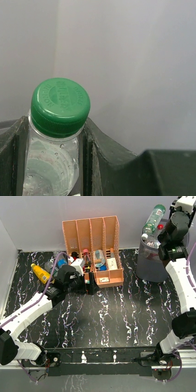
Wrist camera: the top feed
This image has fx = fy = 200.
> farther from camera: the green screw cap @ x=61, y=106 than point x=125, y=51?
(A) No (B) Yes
A
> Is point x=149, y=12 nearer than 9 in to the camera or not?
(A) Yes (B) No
B
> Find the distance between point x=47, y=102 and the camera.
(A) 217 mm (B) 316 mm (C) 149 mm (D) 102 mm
D
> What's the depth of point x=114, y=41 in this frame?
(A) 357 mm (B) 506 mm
A
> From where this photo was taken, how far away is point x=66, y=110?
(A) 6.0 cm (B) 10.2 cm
B
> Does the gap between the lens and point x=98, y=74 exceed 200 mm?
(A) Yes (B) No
A
